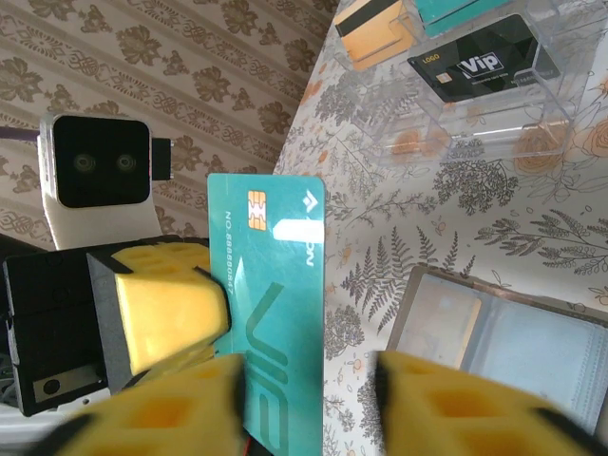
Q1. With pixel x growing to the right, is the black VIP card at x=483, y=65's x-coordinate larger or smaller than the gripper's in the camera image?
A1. Larger

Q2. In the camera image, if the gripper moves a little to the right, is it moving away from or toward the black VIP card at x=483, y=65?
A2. Toward

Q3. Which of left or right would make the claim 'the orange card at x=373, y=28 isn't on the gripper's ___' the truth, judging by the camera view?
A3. Left

